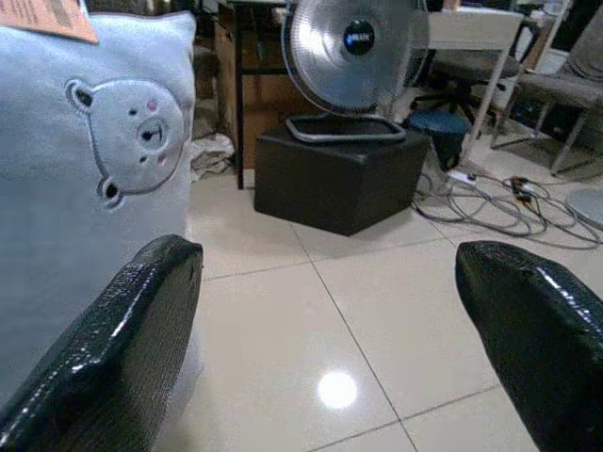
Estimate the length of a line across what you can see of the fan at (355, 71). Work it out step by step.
Real size ≈ 39.3 cm
Edges: (288, 71), (419, 71)
Size in pixels = 419 − 288 = 131 px
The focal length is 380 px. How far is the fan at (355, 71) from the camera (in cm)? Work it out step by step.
Distance from the camera = focal length × real size / size in pixels = 380 × 39.3 / 131 = 114.0 cm
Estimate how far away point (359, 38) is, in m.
1.042
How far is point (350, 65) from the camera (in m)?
1.097
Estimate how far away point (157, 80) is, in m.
0.315
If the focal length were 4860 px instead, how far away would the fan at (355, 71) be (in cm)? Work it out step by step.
Distance from the camera = focal length × real size / size in pixels = 4860 × 39.3 / 131 = 1458.0 cm
